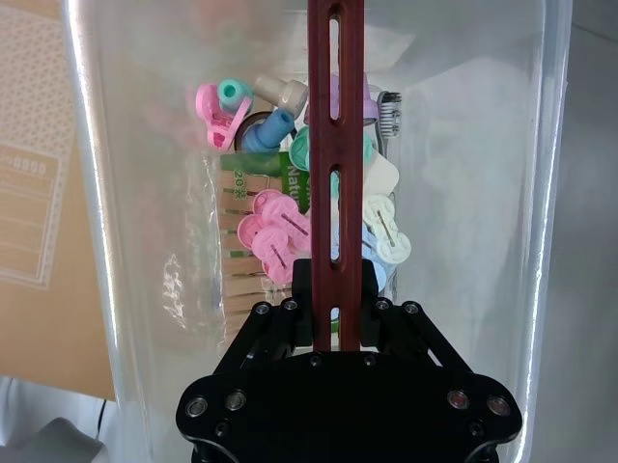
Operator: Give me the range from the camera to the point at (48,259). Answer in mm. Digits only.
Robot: 478
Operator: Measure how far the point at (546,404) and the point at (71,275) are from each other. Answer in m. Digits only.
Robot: 1.222
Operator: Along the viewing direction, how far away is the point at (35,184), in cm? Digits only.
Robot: 46.3
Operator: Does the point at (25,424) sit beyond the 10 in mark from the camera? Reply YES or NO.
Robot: YES
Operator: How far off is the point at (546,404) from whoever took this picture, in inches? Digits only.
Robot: 42.0
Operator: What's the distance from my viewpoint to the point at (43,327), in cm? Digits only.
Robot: 49.3
